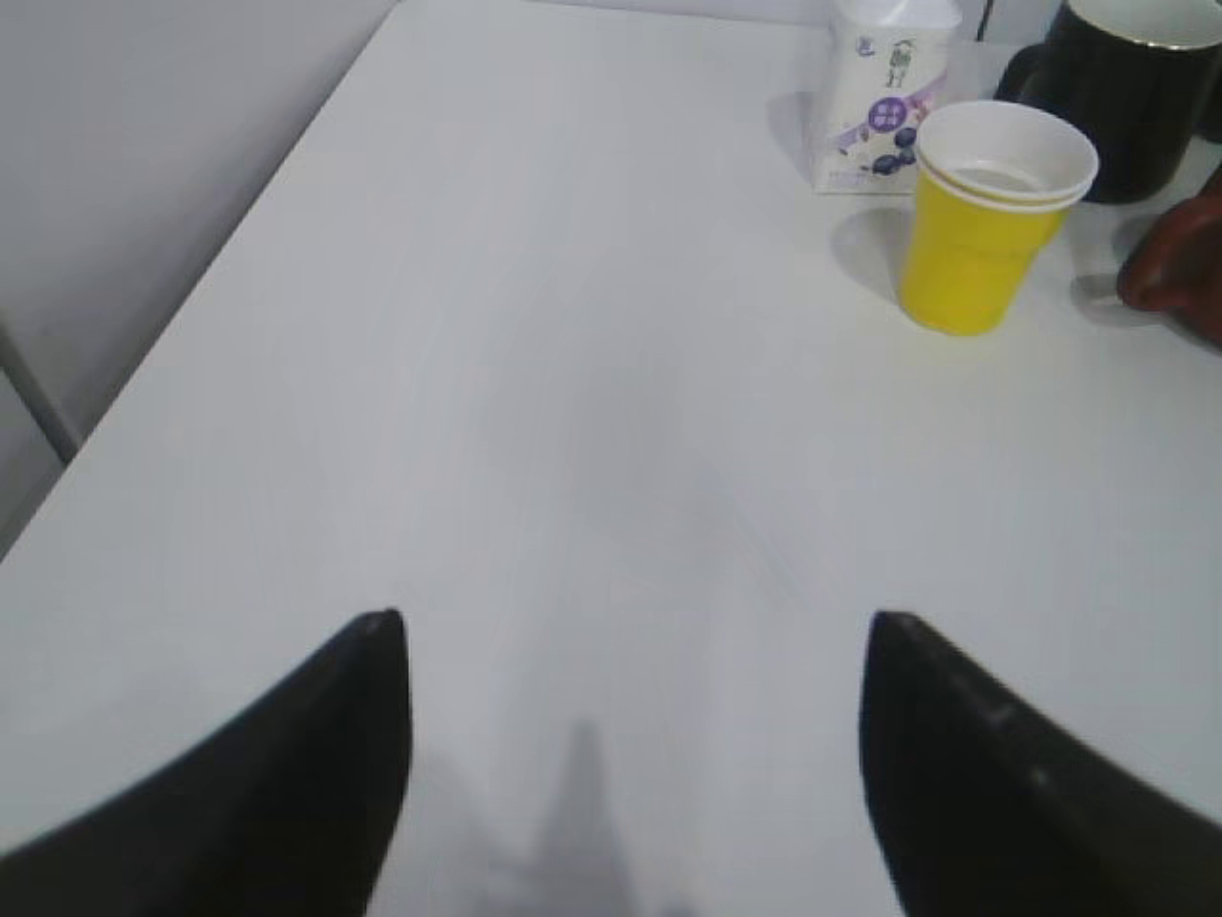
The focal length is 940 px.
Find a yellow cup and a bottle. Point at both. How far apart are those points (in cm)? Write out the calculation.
Yellow cup: at (974, 247), depth ≈ 39.0 cm
Bottle: at (888, 42), depth ≈ 44.9 cm
Offset in the image plane ≈ 11.0 cm
Depth offset = 44.9 − 39.0 = 5.9 cm
Distance = √(offset in the image plane² + depth offset²) = √(11.0² + 5.9²) = 12.5 cm
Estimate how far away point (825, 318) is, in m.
0.439
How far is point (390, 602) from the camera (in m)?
0.330
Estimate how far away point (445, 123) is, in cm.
55.0
